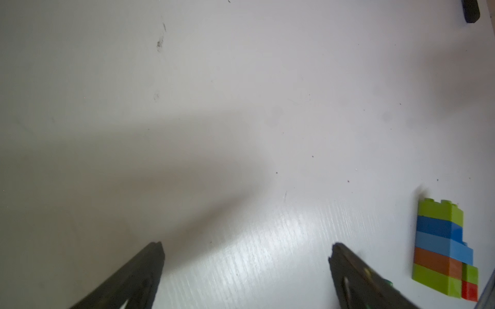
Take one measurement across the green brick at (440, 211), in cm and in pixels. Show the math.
Physical span: about 2.3 cm
Edge pixels: (439, 219), (444, 200)
Span in pixels = sqrt((444 - 439)^2 + (219 - 200)^2) = 20 px
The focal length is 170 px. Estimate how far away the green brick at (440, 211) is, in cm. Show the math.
Distance = focal length * physical span / span in pixels = 170 * 2.3 / 20 = 19.5 cm
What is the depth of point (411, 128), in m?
0.241
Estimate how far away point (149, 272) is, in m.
0.083
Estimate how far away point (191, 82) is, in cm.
12.8
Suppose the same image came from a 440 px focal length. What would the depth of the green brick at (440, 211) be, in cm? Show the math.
Distance = focal length * physical span / span in pixels = 440 * 2.3 / 20 = 50.6 cm
